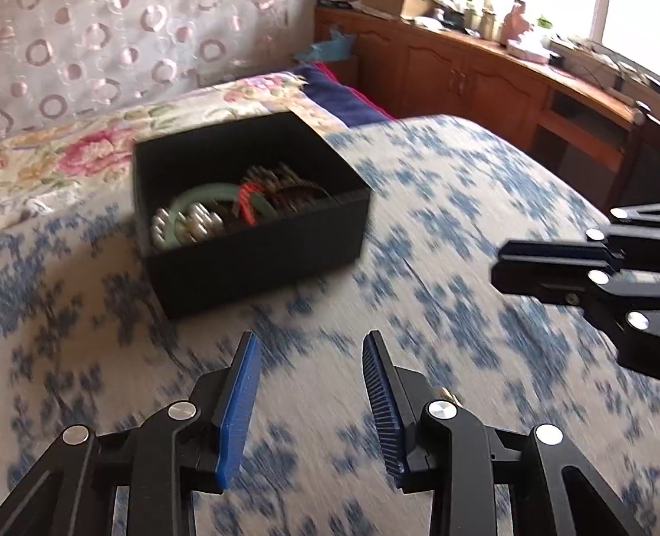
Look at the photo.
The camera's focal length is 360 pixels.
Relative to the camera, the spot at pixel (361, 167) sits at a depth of 32cm.
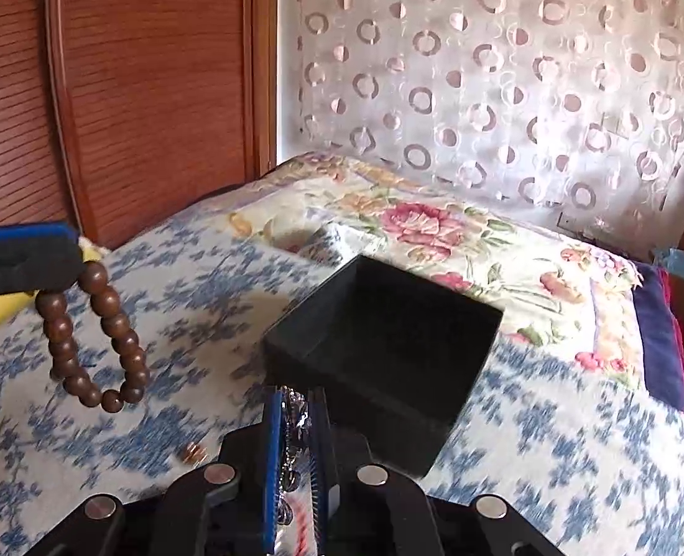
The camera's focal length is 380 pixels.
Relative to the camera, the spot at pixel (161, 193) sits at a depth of 103cm.
